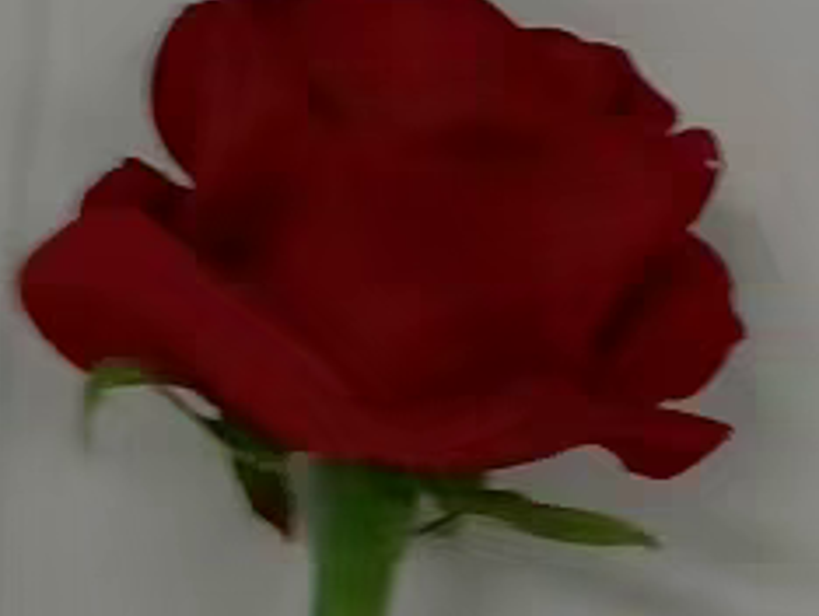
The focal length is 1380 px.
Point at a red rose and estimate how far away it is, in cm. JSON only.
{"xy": [390, 215], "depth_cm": 15.9}
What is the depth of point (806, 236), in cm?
21.6
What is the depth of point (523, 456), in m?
0.182
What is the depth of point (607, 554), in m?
0.234
